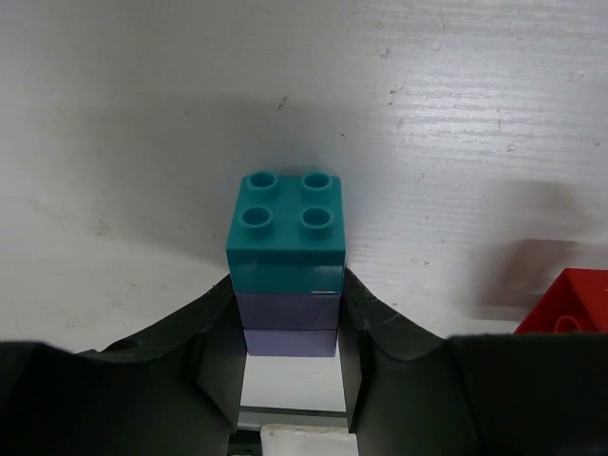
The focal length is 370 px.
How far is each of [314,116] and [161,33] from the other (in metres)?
0.044

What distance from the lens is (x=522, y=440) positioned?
0.028 m

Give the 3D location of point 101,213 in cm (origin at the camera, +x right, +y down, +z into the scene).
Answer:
(-7.4, -0.7, 13.4)

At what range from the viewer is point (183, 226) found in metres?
0.136

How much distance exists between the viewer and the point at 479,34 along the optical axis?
8.8 centimetres

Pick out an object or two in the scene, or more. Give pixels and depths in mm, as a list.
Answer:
- purple brick (290, 323): 121 mm
- teal brick (285, 228): 102 mm
- red brick (570, 304): 120 mm

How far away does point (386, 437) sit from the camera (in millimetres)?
63

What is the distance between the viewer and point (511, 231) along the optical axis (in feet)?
0.431

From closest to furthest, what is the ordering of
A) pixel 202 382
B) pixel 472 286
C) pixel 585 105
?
pixel 202 382 < pixel 585 105 < pixel 472 286

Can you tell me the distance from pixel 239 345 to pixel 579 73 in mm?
121

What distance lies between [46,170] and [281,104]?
8.3cm

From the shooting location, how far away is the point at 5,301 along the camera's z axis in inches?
6.94

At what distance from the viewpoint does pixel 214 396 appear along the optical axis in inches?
3.43

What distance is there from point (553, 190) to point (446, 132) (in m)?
0.044

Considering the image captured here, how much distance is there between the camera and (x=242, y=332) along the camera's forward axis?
0.121 meters

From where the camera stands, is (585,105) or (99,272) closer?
(585,105)

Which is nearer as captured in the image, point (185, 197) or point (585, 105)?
point (585, 105)

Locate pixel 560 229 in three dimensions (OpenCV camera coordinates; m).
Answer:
(0.089, -0.001, 0.130)
